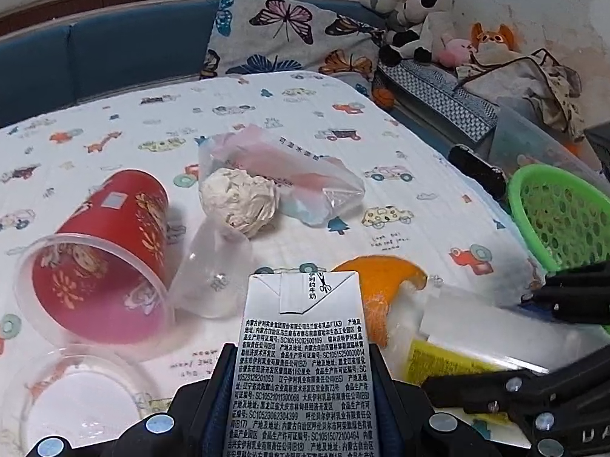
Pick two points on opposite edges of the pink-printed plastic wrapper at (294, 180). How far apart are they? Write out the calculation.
Actual size ≈ 12.6 cm
Edges: (200, 144), (355, 203)
Size in the image = √((355 - 200)² + (203 - 144)²) = 166 px
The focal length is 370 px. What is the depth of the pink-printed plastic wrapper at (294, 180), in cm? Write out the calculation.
Distance from the camera = focal length · actual size / size in the image = 370 · 12.6 / 166 = 28.1 cm
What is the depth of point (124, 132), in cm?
38.5
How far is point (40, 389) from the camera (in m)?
0.17
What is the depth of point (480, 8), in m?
0.97
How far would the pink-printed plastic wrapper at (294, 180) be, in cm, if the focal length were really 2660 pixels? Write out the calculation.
Distance from the camera = focal length · actual size / size in the image = 2660 · 12.6 / 166 = 201.9 cm
